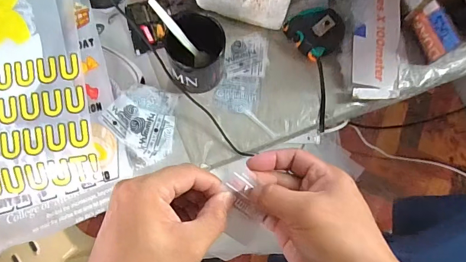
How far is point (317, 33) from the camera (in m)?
0.540
